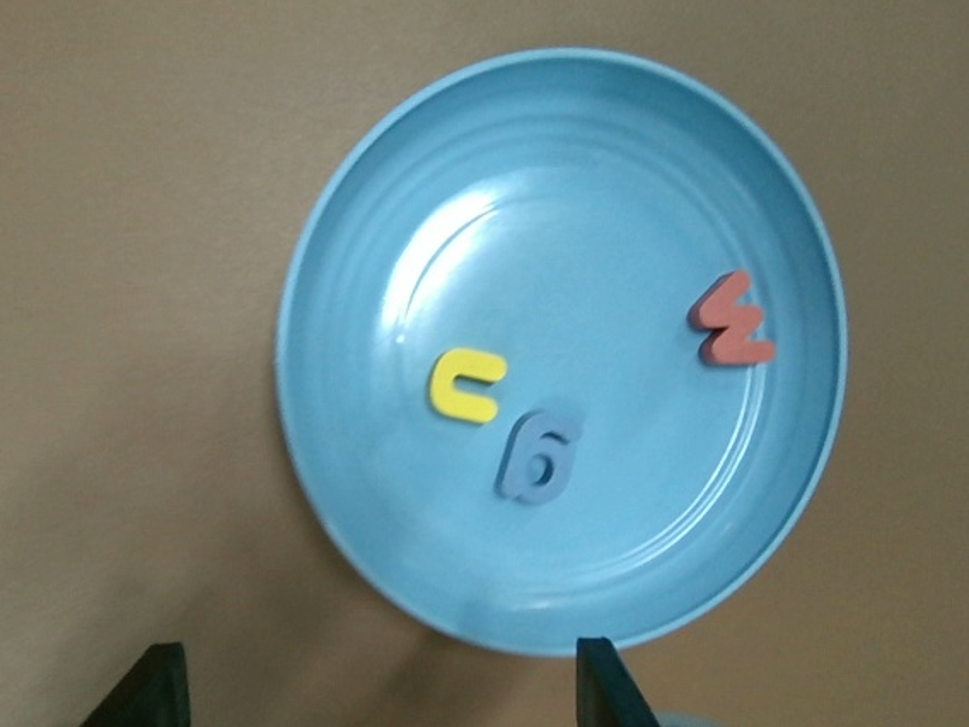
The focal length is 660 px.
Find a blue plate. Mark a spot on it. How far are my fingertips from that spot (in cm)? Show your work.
Where the fingertips would meet: at (383, 649), depth ~ 16.4 cm
Blue plate: at (560, 347), depth ~ 23.6 cm
Ahead = object depth - fingertip depth = 23.6 - 16.4 = 7.2 cm
Right of the fingertips ~ 5.8 cm
Down from the fingertips ~ -8.2 cm
Distance = sqrt(ahead**2 + right**2 + down**2) = sqrt(7.2**2 + 5.8**2 + (-8.2)**2) = 12.4 cm
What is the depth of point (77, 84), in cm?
20.3
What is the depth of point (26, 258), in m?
0.20
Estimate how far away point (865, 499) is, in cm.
27.0
